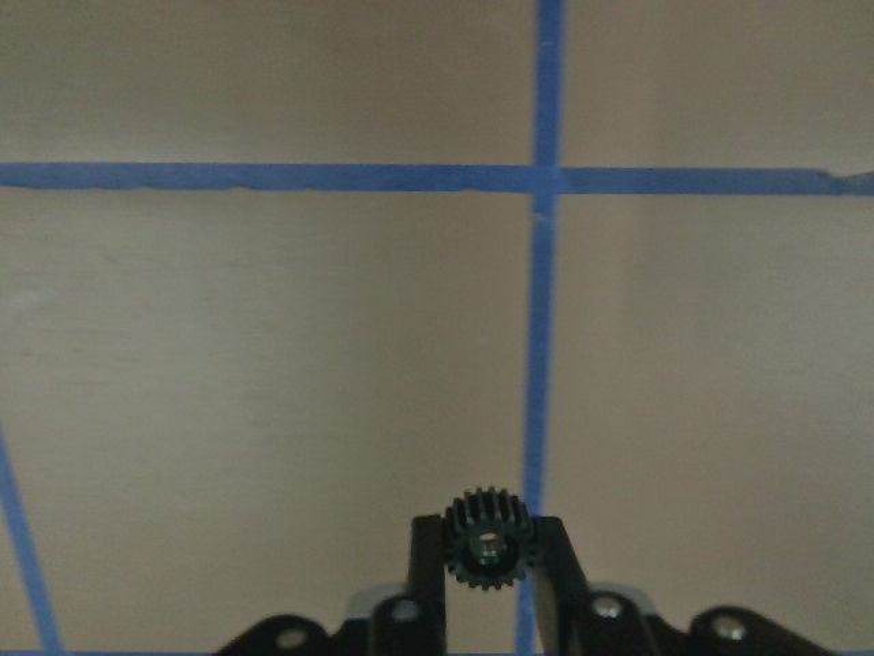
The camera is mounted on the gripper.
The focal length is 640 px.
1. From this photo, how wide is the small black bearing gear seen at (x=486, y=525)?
Approximately 1.9cm.
